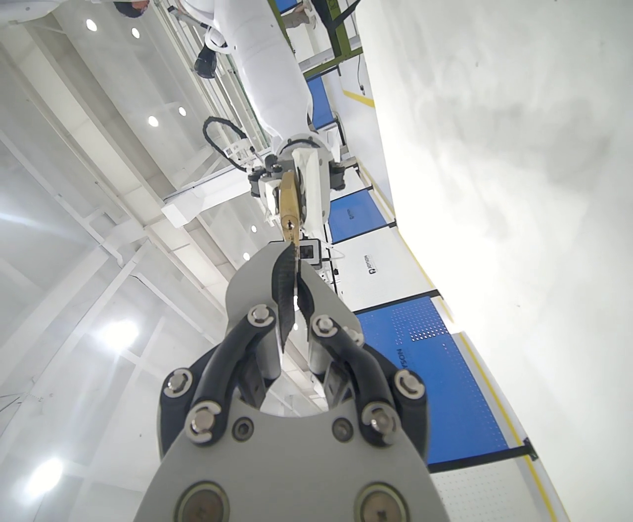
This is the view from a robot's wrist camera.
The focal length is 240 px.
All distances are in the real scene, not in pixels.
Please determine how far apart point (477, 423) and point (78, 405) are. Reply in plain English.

About 3.29 metres, straight-line.

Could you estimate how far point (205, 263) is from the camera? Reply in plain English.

3.57 metres, roughly.

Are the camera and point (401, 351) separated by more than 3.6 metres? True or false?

False

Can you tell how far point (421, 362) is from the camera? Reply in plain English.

Around 2.03 metres.

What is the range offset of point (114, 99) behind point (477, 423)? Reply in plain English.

Roughly 1.54 metres.

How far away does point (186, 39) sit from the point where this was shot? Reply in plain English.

About 4.05 metres from the camera.

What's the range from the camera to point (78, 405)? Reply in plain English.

Looks like 1.97 metres.

